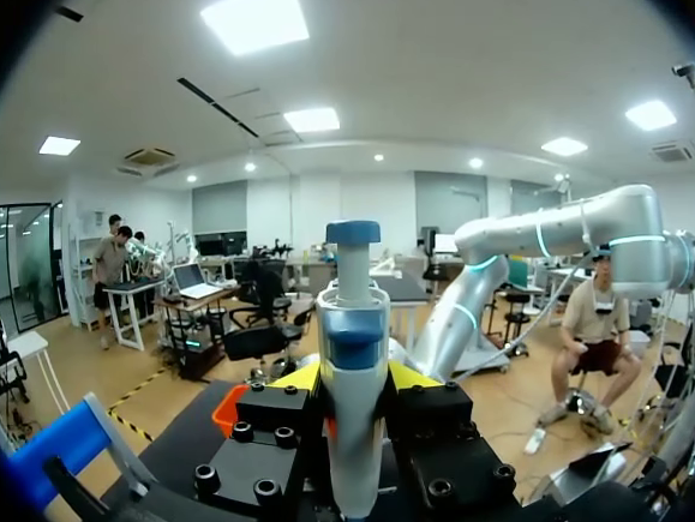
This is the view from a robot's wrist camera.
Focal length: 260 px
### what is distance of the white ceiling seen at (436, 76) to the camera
1.8 meters

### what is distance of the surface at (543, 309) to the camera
3.3 meters

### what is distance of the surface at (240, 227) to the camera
5.3 meters

